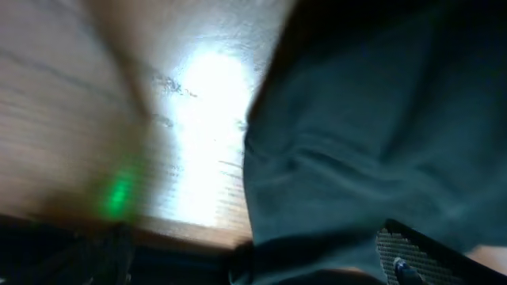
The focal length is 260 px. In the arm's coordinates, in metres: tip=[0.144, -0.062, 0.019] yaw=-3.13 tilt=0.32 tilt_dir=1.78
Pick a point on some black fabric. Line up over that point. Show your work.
Black fabric: at (375, 139)
Spot straight below the gripper: (249, 168)
Error right in the picture ~ 0.053 m
Error up in the picture ~ 0.017 m
Picture right, in the arm's axes = (cos(yaw), sin(yaw)) = (cos(-3.13), sin(-3.13)) = (-1.000, -0.012)
Picture up, in the arm's axes = (-sin(yaw), cos(yaw)) = (0.012, -1.000)
Move = error right * picture right + error up * picture up = 0.053 * (-1.000, -0.012) + 0.017 * (0.012, -1.000) = (-0.053, -0.018) m
New position = tip + move = (0.144, -0.062) + (-0.053, -0.018) = (0.091, -0.080) m
Distance to move = sqrt((-0.053)**2 + (-0.018)**2) = 0.056 m
Already lined up (within 0.02 m)? 0.056 >= 0.02, so no
